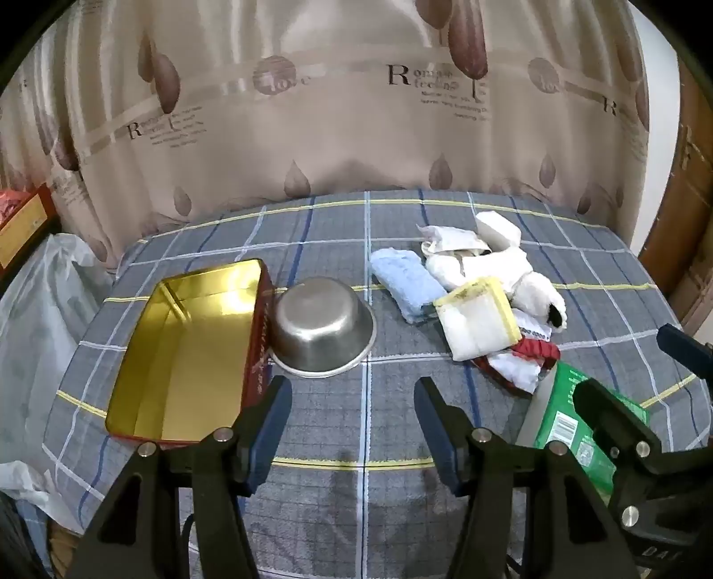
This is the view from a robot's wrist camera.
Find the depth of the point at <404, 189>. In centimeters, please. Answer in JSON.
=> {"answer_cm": 50.6}
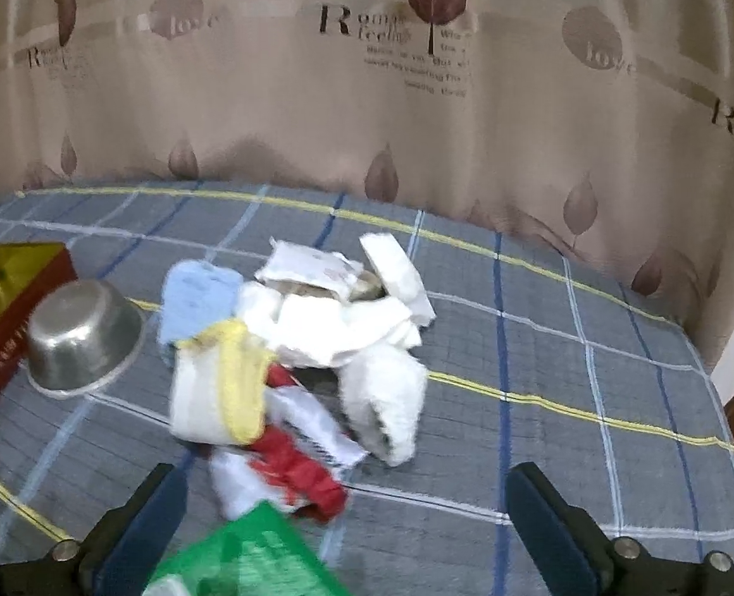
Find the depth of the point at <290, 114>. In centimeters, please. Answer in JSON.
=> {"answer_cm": 45.4}
